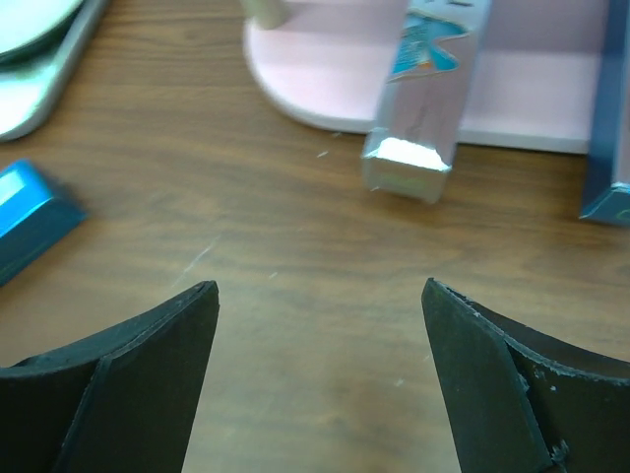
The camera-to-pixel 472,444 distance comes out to 4 in.
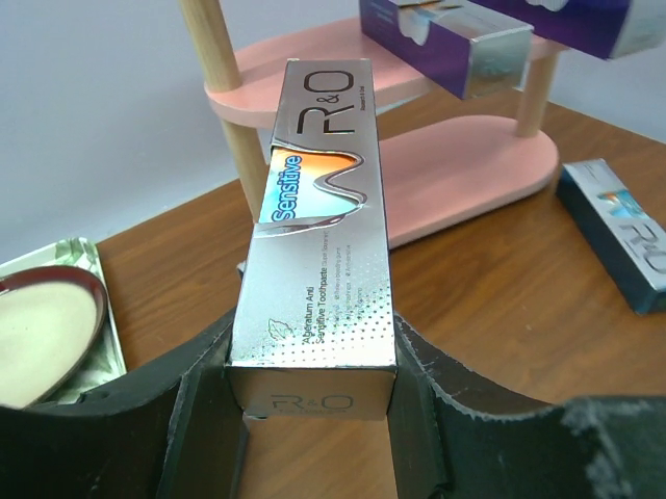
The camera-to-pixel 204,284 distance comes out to 18 in.
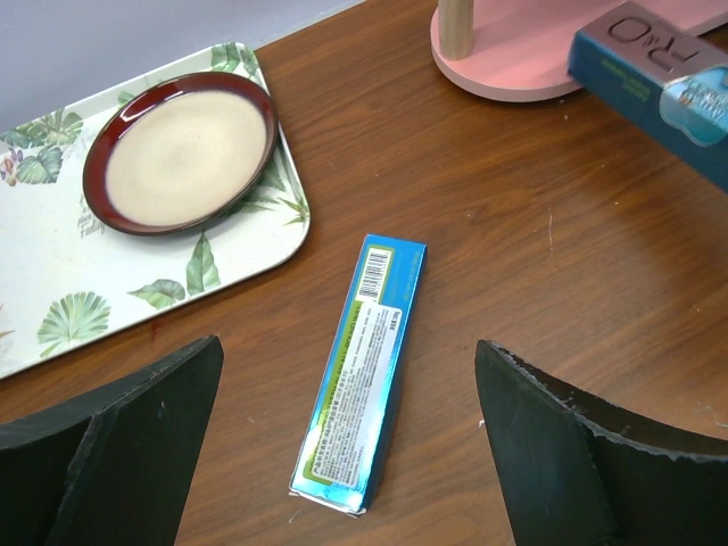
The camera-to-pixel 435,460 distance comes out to 12 in.
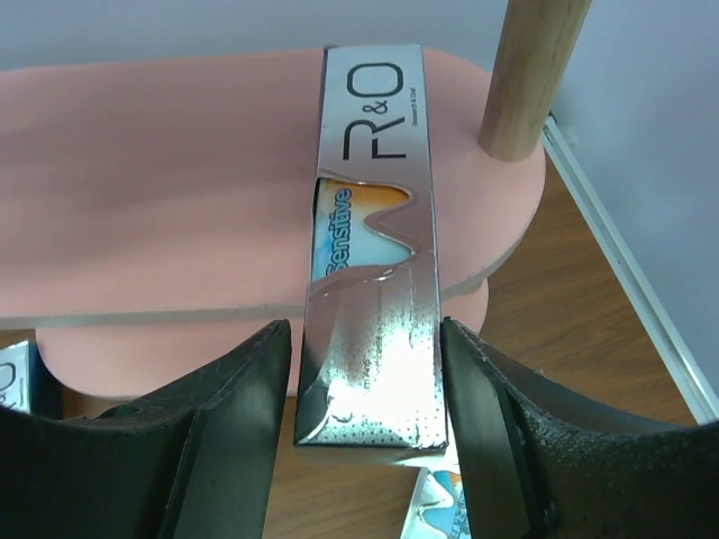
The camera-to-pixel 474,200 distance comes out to 9 in.
